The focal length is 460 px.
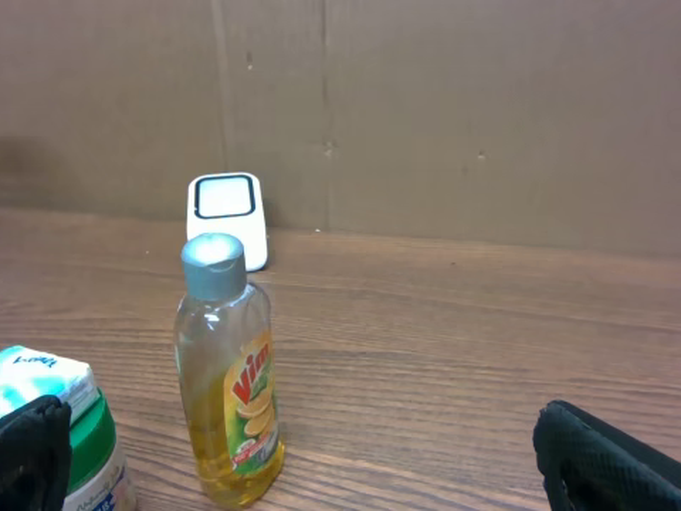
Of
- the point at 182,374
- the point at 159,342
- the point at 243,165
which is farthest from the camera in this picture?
the point at 243,165

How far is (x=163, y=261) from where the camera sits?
57.1 centimetres

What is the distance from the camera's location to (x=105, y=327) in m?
0.44

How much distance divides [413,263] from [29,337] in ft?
1.38

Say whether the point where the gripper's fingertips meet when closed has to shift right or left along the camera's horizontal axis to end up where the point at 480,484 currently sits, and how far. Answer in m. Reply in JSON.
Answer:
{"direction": "right", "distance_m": 0.092}

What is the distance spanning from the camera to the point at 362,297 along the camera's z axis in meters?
0.49

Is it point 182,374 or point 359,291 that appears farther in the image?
point 359,291

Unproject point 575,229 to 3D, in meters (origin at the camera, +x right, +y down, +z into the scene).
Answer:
(0.291, -0.033, 0.585)

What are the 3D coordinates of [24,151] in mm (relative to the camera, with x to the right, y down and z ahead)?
(-515, -170, 719)

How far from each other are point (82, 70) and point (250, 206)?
345 mm

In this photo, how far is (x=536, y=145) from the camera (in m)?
0.55

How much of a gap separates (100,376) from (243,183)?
0.951 feet

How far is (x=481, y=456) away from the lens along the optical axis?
1.017 ft

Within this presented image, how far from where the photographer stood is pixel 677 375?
382 millimetres

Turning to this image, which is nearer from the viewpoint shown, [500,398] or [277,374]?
[500,398]

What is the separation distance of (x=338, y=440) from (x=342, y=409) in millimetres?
30

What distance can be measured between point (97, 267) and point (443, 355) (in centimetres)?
42.9

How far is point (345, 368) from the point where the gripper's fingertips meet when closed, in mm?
301

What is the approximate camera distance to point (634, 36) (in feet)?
1.60

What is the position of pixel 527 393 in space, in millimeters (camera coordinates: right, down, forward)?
(144, 107, 363)

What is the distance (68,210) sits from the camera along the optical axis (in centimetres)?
74.8

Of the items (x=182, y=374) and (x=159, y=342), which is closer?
(x=182, y=374)

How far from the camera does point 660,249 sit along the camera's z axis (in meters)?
0.57

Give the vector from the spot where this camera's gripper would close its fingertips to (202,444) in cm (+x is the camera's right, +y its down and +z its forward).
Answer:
(-7.4, 7.4, 16.3)

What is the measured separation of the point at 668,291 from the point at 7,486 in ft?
1.92

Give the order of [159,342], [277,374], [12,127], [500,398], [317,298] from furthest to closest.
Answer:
[12,127] → [317,298] → [159,342] → [277,374] → [500,398]

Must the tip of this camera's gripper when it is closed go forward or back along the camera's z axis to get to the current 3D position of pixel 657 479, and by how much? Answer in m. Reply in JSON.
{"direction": "back", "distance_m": 0.029}
